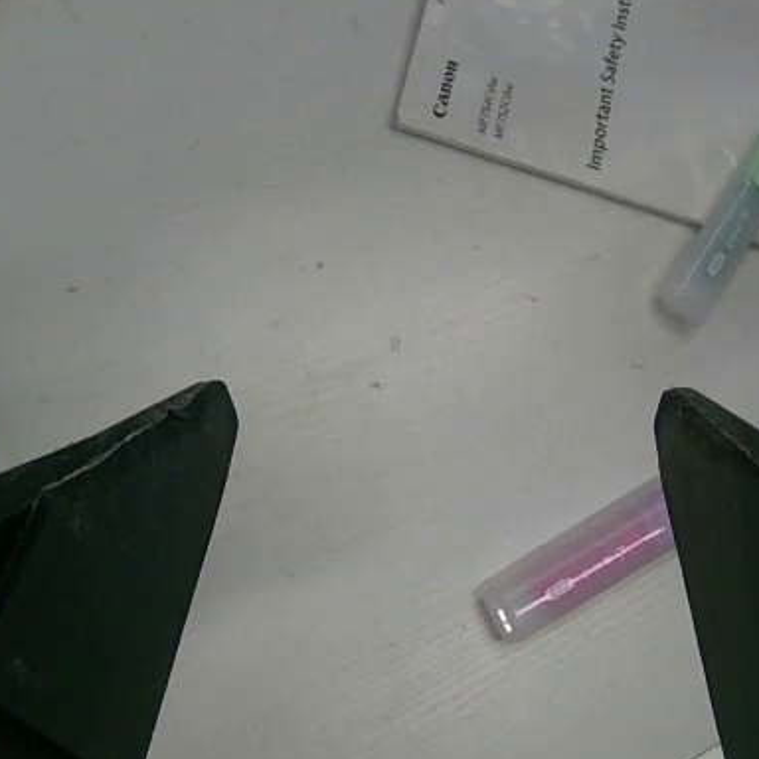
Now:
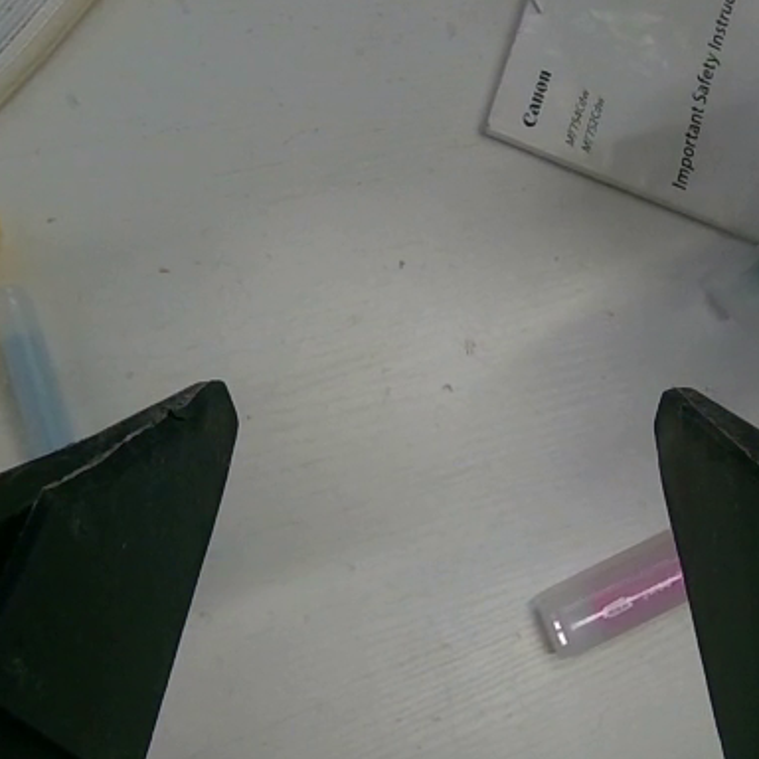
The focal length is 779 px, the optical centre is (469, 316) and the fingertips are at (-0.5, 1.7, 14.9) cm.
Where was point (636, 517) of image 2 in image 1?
[571, 499]
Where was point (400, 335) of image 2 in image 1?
[323, 336]
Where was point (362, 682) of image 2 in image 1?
[310, 689]
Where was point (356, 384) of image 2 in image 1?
[282, 390]
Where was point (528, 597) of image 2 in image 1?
[471, 588]
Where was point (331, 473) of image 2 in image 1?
[262, 482]
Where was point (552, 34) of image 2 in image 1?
[456, 23]
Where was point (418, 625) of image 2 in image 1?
[362, 626]
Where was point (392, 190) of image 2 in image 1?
[304, 191]
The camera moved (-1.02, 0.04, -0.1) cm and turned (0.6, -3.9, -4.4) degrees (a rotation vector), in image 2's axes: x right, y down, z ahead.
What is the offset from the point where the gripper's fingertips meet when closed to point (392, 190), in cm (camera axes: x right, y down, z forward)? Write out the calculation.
In image 1: (304, 191)
Lens distortion: small
Corrected for the turn = (304, 191) rotated by (-0.6, 3.9, 4.4) degrees = (368, 191)
Disparity in x = 368 - 392 = -24 px
Pixels from centre = 368 - 469 = -101 px
Depth = (focal length × move right - pixels from centre × move ahead) / disparity = (779 × (-1.02) - (-101) × (-0.1)) / (-24) = (-794.58 - 10.1) / (-24) = -804.68 / (-24) = 33.5 cm
Right of the camera = (x - centre x) × depth / focal length = (392 - 469) × 33.5 / 779 = -3.3 cm
Down from the camera = (y - centre y) × depth / focal length = (190 - 316) × 33.5 / 779 = -5.4 cm
From the fingertips = (right, down, depth) - fingertips = (-3.3, -5.4, 33.5) - (-0.5, 1.7, 14.9) = (-2.8, -7.1, 18.6) cm
Would closing now pinch that exact spot? no
